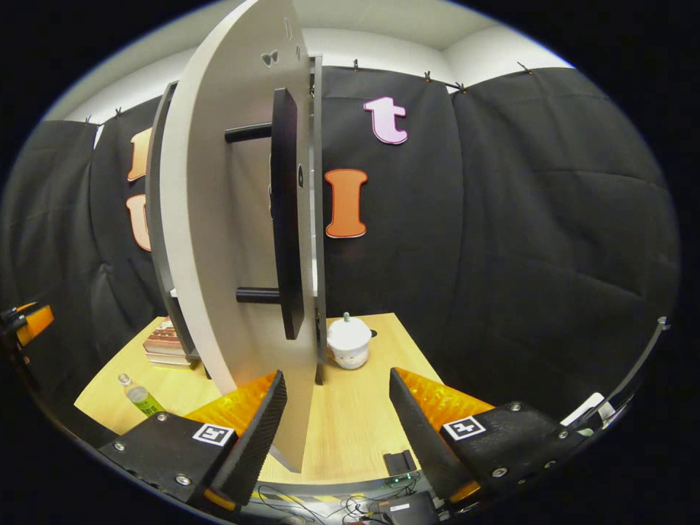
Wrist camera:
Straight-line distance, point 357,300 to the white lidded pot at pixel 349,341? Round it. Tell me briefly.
Estimated: 44 cm.
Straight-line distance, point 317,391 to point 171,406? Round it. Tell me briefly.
Estimated: 51 cm.
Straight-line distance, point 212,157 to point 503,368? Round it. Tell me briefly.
Estimated: 112 cm.
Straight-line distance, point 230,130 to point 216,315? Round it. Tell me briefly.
Estimated: 12 cm.
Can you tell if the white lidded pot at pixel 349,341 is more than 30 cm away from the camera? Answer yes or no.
yes
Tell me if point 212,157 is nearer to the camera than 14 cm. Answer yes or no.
yes
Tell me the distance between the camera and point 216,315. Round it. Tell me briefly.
Estimated at 10 cm.
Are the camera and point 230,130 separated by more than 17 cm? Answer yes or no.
no
